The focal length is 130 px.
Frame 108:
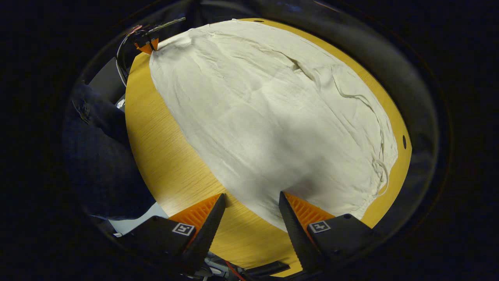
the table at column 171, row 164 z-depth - 14.4 cm
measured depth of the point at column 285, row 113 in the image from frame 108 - 15.3 cm
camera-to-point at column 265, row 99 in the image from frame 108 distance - 15.6 cm
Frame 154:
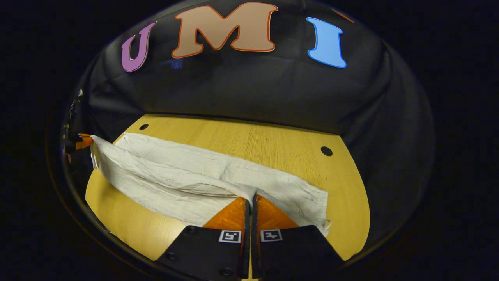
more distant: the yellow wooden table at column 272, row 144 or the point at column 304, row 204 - the yellow wooden table at column 272, row 144
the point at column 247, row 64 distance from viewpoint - 35.2 cm
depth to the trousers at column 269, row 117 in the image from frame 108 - 15.2 cm
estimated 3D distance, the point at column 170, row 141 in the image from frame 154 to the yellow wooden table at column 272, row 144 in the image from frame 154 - 37.4 cm
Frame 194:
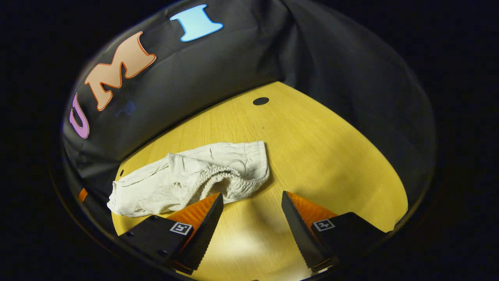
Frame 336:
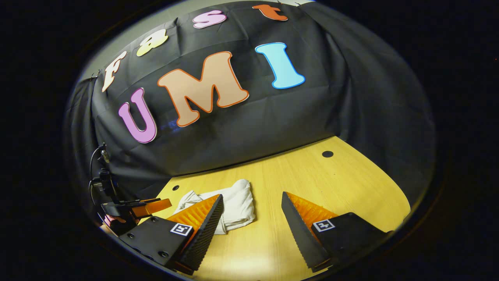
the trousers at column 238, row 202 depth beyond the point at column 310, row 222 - 33.0 cm
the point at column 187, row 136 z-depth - 56.4 cm
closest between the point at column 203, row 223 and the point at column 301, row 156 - the point at column 203, row 223
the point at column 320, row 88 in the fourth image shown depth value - 48.4 cm
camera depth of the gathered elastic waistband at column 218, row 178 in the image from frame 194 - 17.1 cm
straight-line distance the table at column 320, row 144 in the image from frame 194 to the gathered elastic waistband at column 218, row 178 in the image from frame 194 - 20.3 cm
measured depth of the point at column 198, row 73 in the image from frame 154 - 37.3 cm
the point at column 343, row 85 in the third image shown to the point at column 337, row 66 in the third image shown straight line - 11.1 cm
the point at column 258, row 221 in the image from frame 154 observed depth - 8.3 cm
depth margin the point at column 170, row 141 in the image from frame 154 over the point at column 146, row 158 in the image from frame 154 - 7.2 cm
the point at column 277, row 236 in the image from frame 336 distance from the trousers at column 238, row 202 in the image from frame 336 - 20.6 cm
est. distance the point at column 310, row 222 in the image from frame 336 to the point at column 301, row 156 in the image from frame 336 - 52.6 cm
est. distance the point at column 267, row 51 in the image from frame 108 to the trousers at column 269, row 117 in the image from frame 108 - 16.8 cm
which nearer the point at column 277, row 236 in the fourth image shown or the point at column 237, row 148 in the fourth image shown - the point at column 277, row 236 in the fourth image shown
